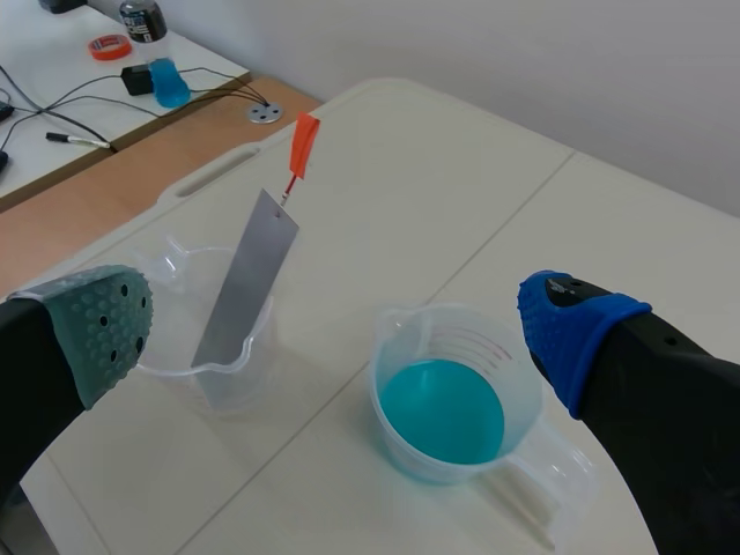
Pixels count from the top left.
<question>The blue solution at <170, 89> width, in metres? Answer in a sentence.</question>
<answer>The blue solution at <170, 89> has a width of 0.060 m.</answer>
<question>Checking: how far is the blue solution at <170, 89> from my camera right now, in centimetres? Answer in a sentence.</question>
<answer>The camera is separated from the blue solution at <170, 89> by 90.9 cm.</answer>
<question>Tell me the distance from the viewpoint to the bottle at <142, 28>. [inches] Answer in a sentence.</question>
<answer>The z-distance from the camera to the bottle at <142, 28> is 31.4 in.</answer>
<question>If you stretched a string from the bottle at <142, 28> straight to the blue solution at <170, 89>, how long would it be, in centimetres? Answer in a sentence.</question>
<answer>As the crow flies, the bottle at <142, 28> to the blue solution at <170, 89> is 12.9 cm.</answer>
